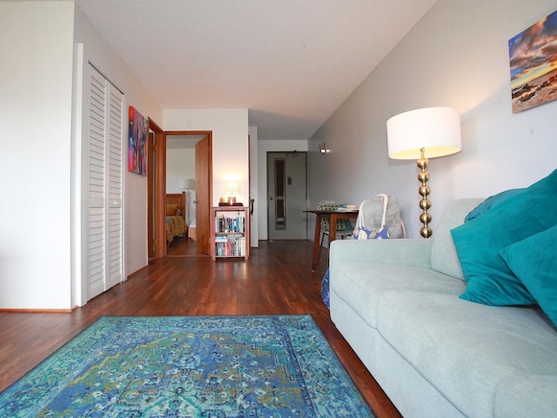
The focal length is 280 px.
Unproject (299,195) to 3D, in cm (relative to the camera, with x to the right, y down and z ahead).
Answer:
(52, -35, 705)

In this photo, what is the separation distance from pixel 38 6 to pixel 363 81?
10.9 ft

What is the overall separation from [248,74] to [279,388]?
330cm

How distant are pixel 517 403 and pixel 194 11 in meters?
2.90

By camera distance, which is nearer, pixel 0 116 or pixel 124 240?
pixel 0 116

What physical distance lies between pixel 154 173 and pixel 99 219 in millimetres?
2010

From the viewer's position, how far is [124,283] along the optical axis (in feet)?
9.54

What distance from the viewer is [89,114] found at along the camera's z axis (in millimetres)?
2340

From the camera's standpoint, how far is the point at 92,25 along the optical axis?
2.43 m

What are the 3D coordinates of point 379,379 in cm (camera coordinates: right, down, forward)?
(41, 69, 115)

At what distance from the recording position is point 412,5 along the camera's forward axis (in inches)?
89.6

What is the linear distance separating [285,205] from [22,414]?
614 centimetres

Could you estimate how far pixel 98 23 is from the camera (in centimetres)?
243

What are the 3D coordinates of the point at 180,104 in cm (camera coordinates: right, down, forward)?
(-155, -165, 441)

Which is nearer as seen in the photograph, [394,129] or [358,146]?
[394,129]

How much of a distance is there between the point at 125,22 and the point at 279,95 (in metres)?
2.18

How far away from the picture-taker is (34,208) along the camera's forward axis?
207cm

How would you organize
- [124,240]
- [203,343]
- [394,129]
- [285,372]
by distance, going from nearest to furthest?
[285,372] → [203,343] → [394,129] → [124,240]

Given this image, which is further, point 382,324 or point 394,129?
point 394,129

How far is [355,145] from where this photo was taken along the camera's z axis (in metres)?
3.97

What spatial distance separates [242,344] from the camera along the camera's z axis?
1549 mm

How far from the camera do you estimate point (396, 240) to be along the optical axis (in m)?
1.78

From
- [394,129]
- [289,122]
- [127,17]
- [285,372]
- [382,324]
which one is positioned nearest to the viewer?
[382,324]
